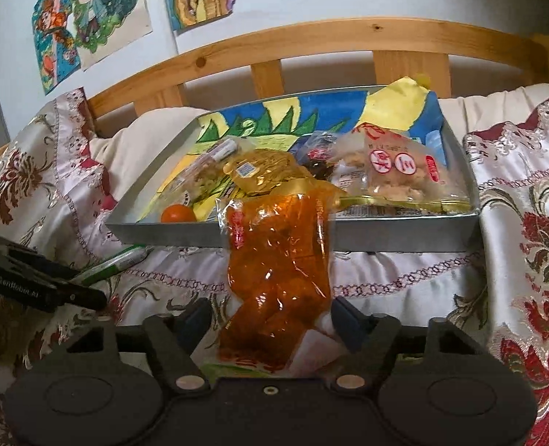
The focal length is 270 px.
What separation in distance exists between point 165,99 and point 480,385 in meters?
0.547

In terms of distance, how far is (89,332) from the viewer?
6.9 centimetres

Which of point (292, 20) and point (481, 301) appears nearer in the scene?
point (481, 301)

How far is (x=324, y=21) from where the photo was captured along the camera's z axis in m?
0.312

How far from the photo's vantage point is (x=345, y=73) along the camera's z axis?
1.181 ft

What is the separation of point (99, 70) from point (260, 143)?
0.524 m

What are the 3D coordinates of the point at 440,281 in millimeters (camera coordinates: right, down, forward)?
(99, 33, 138)

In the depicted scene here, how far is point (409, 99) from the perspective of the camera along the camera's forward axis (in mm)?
285

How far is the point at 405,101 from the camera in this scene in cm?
28.9

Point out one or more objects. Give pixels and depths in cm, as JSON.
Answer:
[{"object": "green box", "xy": [118, 263], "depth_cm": 23.4}, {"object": "wooden headboard", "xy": [305, 47], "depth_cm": 34.2}, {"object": "wall", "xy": [110, 72], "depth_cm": 49.6}, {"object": "orange snack bag", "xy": [278, 268], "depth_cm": 14.1}]

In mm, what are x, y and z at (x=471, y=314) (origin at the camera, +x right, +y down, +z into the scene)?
(108, 48, 115)

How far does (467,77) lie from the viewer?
11.56 inches

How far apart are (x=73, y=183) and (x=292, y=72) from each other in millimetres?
376

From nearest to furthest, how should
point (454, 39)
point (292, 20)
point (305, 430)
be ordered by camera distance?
point (305, 430) < point (454, 39) < point (292, 20)

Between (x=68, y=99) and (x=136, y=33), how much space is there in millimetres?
204

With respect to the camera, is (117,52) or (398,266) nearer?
(398,266)

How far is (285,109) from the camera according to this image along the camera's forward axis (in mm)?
370

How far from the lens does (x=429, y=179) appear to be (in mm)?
153
